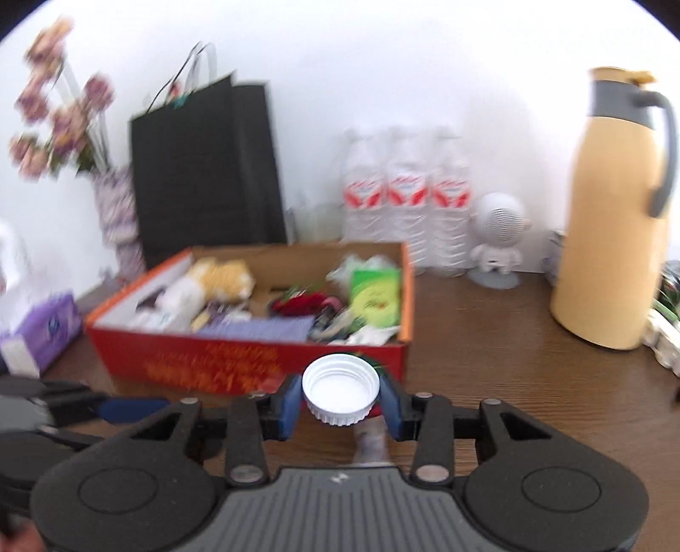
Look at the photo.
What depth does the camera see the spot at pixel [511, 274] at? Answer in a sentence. Measured from the camera, the spot at pixel [511, 274] is 42.8 cm away.
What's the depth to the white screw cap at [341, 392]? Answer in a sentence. The camera is separated from the white screw cap at [341, 392] by 13.1 cm.
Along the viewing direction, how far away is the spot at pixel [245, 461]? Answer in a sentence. The spot at pixel [245, 461] is at a depth of 6.0 cm.
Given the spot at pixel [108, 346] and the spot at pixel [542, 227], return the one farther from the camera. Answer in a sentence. Of the spot at pixel [108, 346] and the spot at pixel [542, 227], the one with the larger depth is the spot at pixel [542, 227].
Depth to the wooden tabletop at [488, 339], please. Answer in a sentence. The estimated depth of the wooden tabletop at [488, 339] from the camera is 30.6 cm.
